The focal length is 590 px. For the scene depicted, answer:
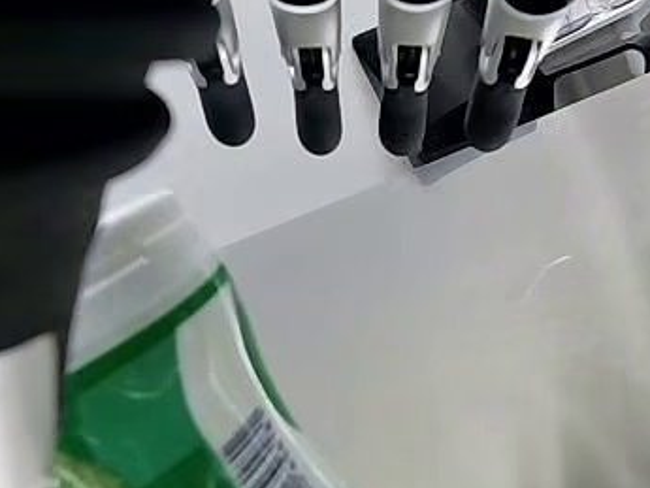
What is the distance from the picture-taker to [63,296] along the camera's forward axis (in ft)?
0.20

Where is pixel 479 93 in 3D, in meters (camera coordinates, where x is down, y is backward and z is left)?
(-0.041, -0.161, -0.042)

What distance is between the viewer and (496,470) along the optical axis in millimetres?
154

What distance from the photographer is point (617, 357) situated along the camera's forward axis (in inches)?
6.78

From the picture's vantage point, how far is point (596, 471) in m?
0.14

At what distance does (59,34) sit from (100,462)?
0.229 ft

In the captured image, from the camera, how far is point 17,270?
0.184 feet

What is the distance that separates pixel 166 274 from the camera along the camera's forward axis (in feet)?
0.34

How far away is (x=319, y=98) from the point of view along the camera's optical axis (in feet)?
0.59

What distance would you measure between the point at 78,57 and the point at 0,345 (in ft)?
0.09

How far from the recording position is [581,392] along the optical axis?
0.541 feet

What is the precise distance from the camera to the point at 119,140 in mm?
56

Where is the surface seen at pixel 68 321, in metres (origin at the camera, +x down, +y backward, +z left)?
(0.008, -0.064, 0.027)

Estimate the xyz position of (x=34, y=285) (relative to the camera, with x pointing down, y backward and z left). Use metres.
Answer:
(0.004, -0.058, 0.027)

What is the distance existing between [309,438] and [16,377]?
6.48 inches
